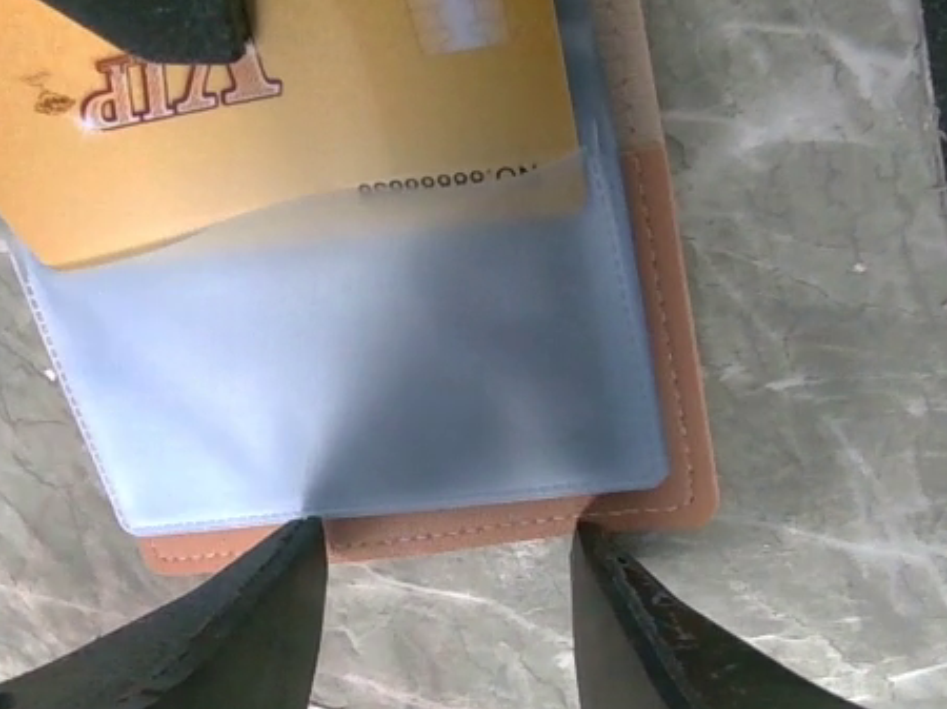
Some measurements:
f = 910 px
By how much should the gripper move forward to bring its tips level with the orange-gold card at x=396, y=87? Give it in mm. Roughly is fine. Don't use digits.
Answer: Twenty-four millimetres.
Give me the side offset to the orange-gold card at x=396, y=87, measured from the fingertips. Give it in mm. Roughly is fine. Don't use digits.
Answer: Left five millimetres.
